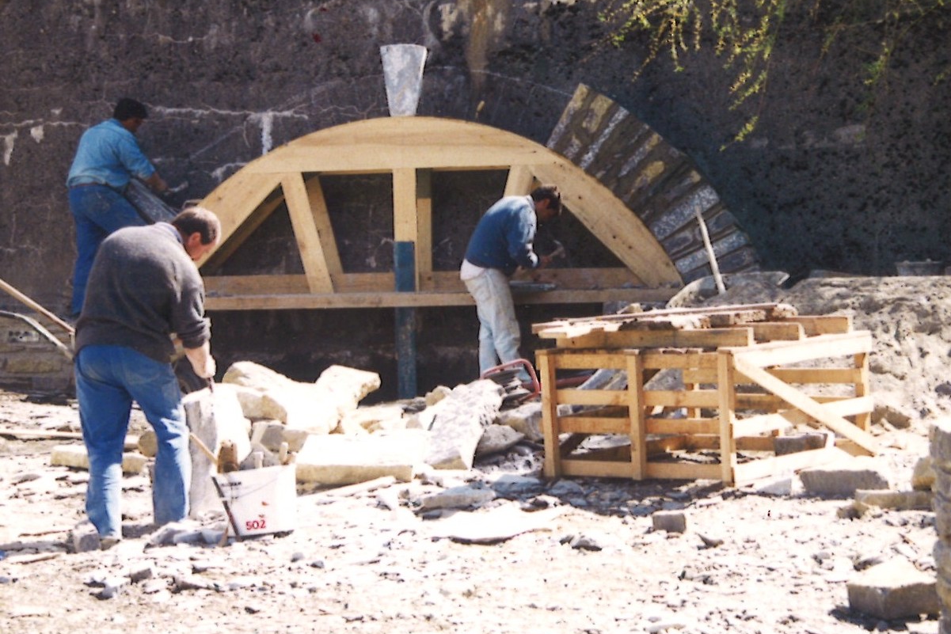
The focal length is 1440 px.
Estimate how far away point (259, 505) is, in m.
5.53
